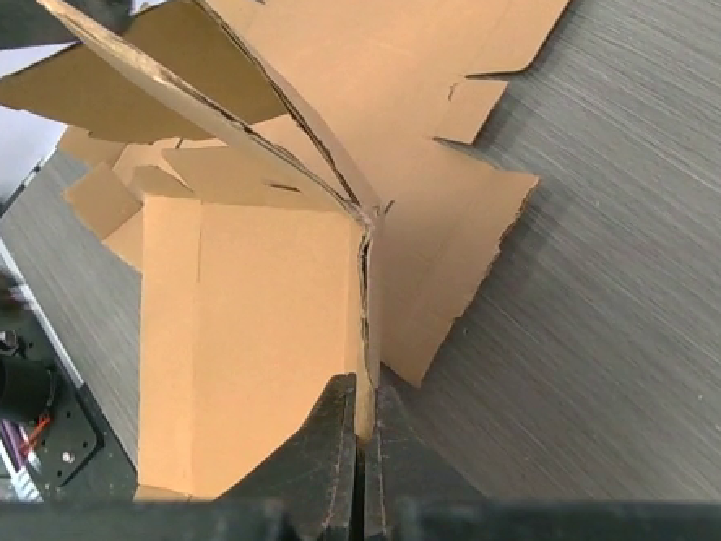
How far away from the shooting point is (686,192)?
0.441 metres

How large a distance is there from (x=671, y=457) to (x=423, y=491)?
38.1cm

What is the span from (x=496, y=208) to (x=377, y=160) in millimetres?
126

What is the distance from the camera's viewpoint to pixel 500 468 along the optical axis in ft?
1.438

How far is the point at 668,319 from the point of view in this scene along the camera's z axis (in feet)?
1.383

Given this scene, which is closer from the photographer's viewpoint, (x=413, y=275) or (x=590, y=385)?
(x=590, y=385)

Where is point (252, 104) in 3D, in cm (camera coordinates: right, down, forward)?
(-2.9, -4.5, 17.7)

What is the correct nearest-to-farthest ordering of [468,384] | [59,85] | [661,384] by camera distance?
[59,85] → [661,384] → [468,384]

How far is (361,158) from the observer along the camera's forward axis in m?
0.563

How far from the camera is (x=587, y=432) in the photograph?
1.383ft

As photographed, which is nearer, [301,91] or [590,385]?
[590,385]

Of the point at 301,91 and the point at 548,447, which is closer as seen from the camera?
the point at 548,447

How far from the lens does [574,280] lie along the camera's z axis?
0.456 m

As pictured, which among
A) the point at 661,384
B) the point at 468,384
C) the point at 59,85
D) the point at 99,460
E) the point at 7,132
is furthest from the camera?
the point at 7,132

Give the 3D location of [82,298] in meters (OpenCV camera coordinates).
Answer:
(-0.290, 0.029, 0.666)

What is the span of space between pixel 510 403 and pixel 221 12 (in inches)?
19.32

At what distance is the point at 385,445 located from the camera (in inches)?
3.85

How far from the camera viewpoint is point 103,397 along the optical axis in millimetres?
615

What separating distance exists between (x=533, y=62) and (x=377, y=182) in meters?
0.158

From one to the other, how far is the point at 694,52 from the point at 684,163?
0.087 m

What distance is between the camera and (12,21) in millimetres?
136

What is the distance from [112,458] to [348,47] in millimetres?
439

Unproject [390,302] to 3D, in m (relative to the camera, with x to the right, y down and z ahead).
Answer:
(0.024, 0.027, 0.510)
